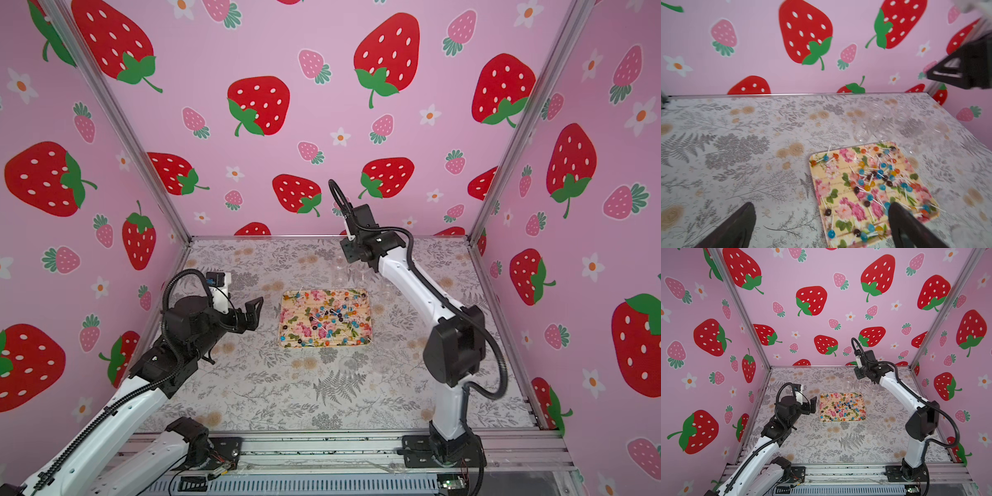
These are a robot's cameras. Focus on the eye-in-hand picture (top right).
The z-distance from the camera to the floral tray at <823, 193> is 13 in.
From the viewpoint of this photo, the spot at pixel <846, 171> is 15 in away.
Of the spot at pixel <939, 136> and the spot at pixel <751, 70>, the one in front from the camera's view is the spot at pixel <751, 70>.
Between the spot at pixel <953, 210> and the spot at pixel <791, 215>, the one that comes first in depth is the spot at pixel <791, 215>.
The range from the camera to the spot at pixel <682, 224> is 10 in.
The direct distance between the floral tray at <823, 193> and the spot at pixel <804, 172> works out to 3 in.
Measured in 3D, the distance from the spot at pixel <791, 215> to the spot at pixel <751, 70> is 16 in.
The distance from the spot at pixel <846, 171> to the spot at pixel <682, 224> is 14 in.
